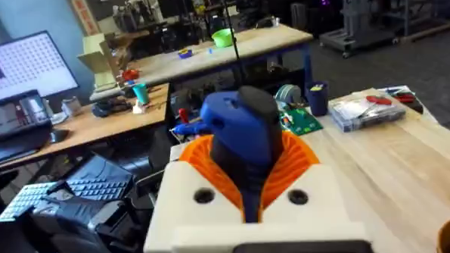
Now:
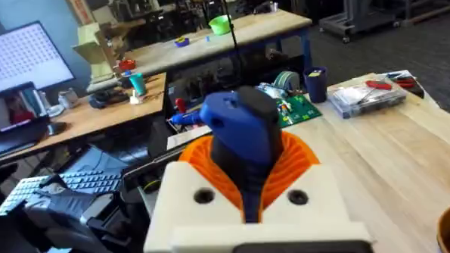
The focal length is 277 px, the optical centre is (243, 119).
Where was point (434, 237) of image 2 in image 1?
[433, 249]
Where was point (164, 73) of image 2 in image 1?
[167, 84]
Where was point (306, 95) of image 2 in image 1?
[307, 108]
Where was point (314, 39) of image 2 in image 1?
[314, 54]
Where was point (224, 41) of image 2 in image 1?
[226, 53]
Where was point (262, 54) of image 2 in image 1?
[264, 67]
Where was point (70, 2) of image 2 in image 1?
[76, 13]
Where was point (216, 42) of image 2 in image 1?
[218, 54]
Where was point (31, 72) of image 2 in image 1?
[36, 80]
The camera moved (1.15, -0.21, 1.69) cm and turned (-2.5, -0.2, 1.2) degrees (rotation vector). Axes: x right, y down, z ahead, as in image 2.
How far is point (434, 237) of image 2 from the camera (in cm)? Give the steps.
In image 1: (433, 249)
Lens distortion: small
Without the rotation = (433, 249) rotated by (2.5, 0.2, -1.2) degrees = (433, 231)
Shift in y = 231 - 237 = -6 px, too small to triangulate
Depth by eye ≈ 48.9 cm
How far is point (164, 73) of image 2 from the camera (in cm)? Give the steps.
In image 1: (167, 84)
Lens distortion: small
Without the rotation = (167, 84) rotated by (2.5, 0.2, -1.2) degrees = (167, 73)
Shift in x = 167 - 164 = 3 px, too small to triangulate
Depth by eye ≈ 196.2 cm
